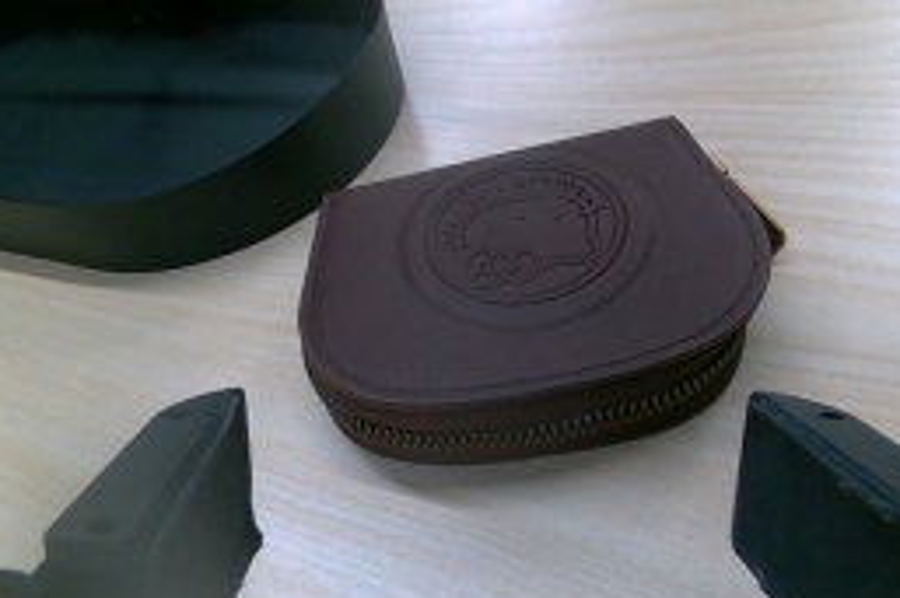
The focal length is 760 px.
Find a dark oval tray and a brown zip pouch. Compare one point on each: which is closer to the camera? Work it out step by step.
Dark oval tray: at (103, 124), depth ≈ 31.5 cm
Brown zip pouch: at (537, 278), depth ≈ 17.3 cm
Compare the depths: 17.3 < 31.5
Closer: brown zip pouch
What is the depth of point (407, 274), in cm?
18.2
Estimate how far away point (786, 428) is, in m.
0.089
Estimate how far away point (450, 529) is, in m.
0.170
